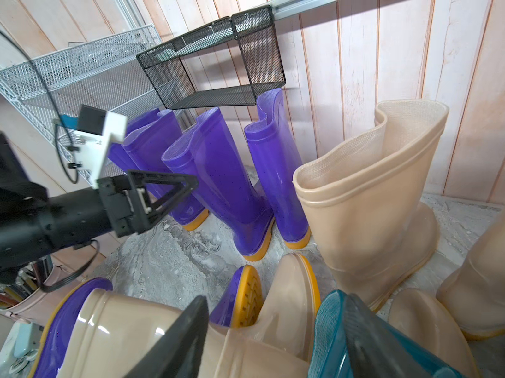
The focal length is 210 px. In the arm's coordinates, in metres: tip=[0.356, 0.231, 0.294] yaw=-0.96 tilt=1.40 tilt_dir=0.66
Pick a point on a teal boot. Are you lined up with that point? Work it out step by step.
Teal boot: pixel (329, 323)
Where the gripper would land, going straight down: below the image
Gap right in the image ≈ 0.015 m
Gap up in the image ≈ 0.029 m
Image right, in the arm's axes = (cos(yaw), sin(yaw)) = (cos(-0.96), sin(-0.96)) = (0.574, -0.819)
Image up, in the arm's axes = (-sin(yaw), cos(yaw)) = (0.819, 0.574)
Move = gap right * image right + gap up * image up = 0.015 * (0.574, -0.819) + 0.029 * (0.819, 0.574) = (0.032, 0.004) m
Goal = tip + move = (0.356, 0.231) + (0.032, 0.004) = (0.388, 0.235) m
Length of the move = sqrt(0.032^2 + 0.004^2) = 0.032 m
Lined up (within 0.02 m)? 0.032 >= 0.02, so no
